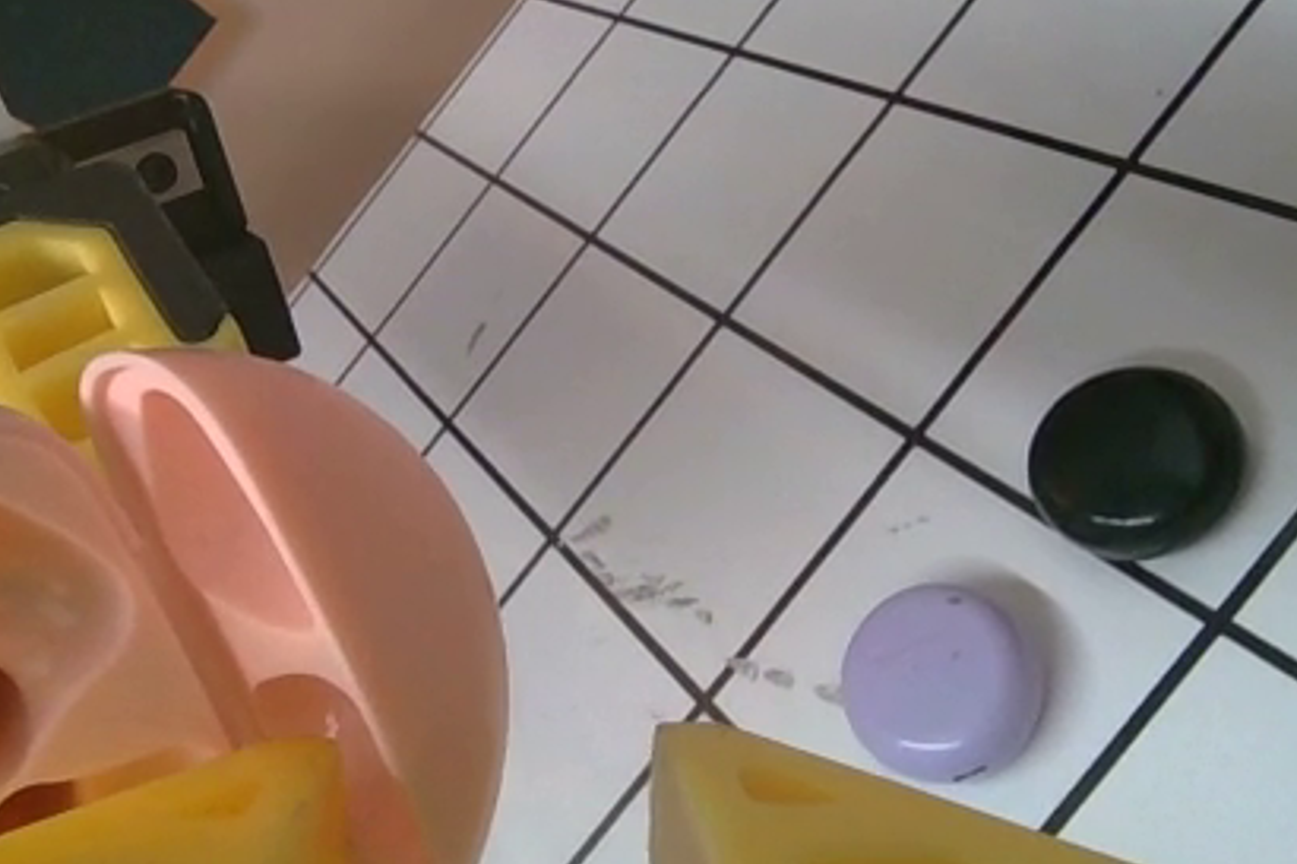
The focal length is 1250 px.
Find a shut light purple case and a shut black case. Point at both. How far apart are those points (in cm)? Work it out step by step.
Shut light purple case: at (941, 675), depth: about 30.3 cm
Shut black case: at (1140, 457), depth: about 29.8 cm
Gap in the image plane: about 7.1 cm
Depth gap = 30.3 - 29.8 = 0.5 cm
Total distance = sqrt(gap in the image plane^2 + depth gap^2) = sqrt(7.1^2 + 0.5^2) = 7.1 cm
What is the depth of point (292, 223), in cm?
76.7
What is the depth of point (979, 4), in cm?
44.2
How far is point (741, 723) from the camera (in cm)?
35.8
